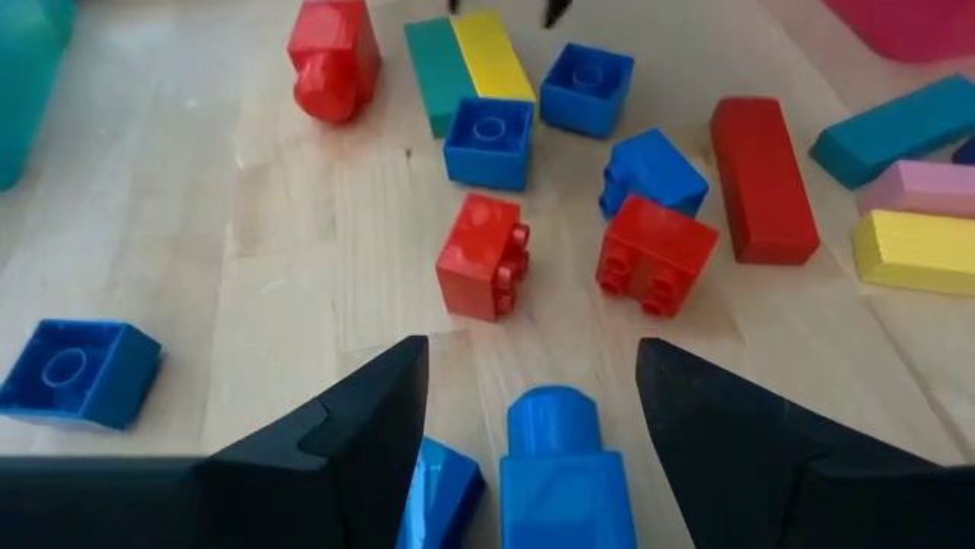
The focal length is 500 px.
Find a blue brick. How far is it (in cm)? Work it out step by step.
Location: (559, 467)
Edge pixels: (500, 467), (622, 467)
Size in the image = 622 - 500 = 122 px
Real size ≈ 3.0 cm
Distance = focal length × real size / size in the image = 500 × 3.0 / 122 = 12.3 cm
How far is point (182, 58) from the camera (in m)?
0.272
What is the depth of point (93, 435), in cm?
16.8
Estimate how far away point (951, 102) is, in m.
0.199
